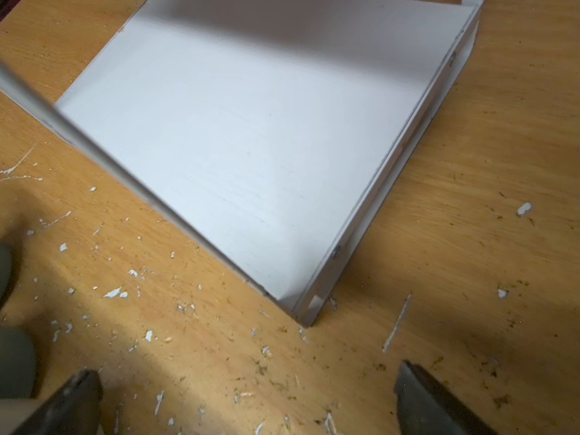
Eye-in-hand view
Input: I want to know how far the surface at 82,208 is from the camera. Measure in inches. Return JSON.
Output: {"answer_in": 10.8}
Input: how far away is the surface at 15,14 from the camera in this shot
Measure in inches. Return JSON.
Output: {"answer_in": 18.7}
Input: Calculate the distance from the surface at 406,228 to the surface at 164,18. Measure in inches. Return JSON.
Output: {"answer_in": 10.4}
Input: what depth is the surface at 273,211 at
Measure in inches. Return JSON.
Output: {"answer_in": 7.3}
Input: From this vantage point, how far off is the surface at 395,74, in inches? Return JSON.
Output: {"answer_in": 7.9}
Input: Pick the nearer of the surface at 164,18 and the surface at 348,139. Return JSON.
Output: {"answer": "surface at 348,139"}
